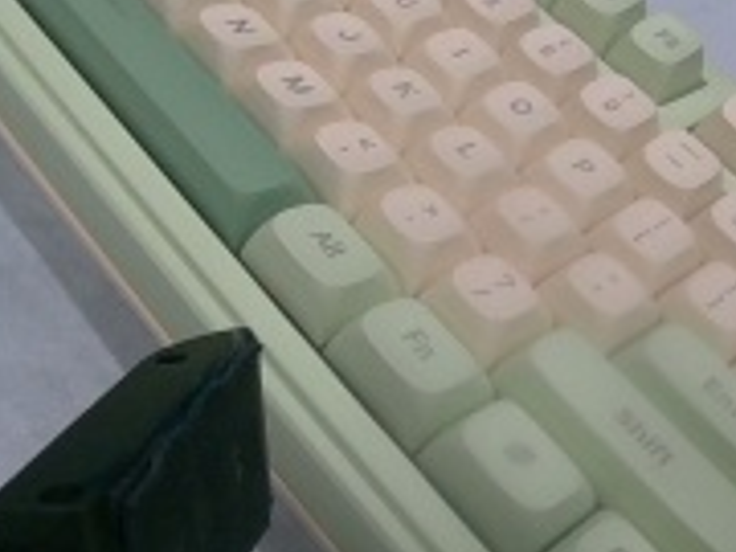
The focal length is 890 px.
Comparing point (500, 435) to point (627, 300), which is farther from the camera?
point (627, 300)

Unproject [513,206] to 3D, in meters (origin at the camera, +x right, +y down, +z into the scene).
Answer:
(0.027, -0.013, 0.162)

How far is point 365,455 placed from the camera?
0.132 m

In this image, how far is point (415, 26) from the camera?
0.639 feet

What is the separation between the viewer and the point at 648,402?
137 millimetres

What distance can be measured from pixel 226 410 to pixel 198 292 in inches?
2.55

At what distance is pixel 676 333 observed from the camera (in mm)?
148

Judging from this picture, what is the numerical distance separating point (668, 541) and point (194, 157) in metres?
0.101

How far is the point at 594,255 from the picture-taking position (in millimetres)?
157

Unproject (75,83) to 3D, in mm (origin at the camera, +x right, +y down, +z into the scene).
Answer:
(-51, -34, 175)

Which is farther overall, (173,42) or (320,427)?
(173,42)

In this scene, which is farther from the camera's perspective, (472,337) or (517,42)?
(517,42)

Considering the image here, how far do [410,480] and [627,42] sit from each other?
12.2 centimetres

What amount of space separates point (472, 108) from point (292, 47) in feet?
0.126

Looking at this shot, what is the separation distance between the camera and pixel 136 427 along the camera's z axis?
77 millimetres

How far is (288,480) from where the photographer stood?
14.2cm

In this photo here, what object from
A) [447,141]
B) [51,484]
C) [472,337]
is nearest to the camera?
[51,484]

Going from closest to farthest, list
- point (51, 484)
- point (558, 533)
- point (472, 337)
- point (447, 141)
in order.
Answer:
point (51, 484), point (558, 533), point (472, 337), point (447, 141)

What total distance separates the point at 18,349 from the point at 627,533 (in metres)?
0.105

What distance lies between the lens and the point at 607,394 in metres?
0.136

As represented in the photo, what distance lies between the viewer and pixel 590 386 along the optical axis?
13.7 centimetres

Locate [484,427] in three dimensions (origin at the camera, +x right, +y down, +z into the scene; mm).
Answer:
(17, 22, 129)

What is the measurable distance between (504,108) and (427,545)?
94 mm
